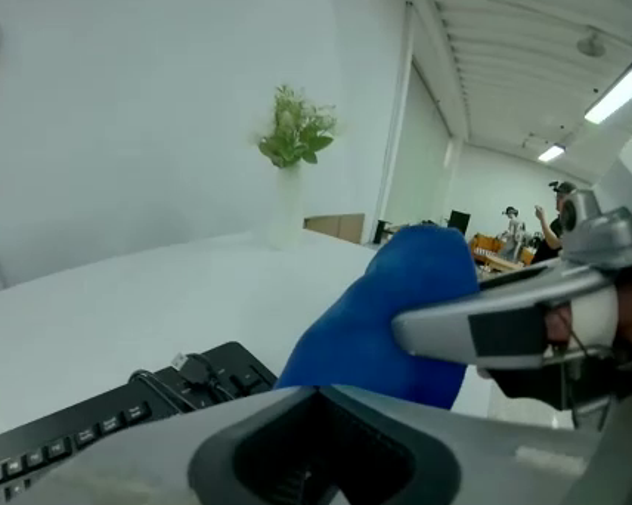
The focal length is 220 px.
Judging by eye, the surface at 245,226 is 76.2 cm from the camera.
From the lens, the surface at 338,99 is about 94.1 cm away.
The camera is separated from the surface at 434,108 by 259.5 cm.
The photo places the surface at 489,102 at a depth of 240.7 cm.
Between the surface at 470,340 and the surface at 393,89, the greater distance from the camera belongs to the surface at 393,89.
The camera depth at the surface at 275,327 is 23.8 cm.
